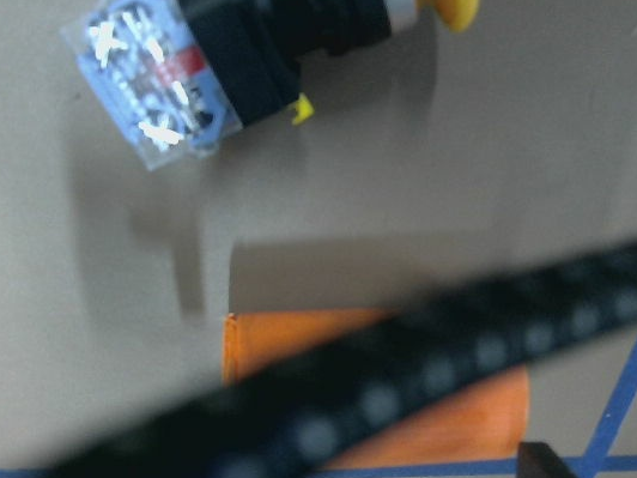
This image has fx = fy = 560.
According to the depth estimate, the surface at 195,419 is 13.3 cm from the camera.
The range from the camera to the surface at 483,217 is 16.9 cm.
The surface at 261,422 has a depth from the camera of 13.1 cm.
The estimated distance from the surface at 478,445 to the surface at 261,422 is 6.4 cm.
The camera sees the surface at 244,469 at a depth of 12.2 cm.
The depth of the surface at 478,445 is 15.5 cm.
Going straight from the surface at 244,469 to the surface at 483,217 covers 9.9 cm.
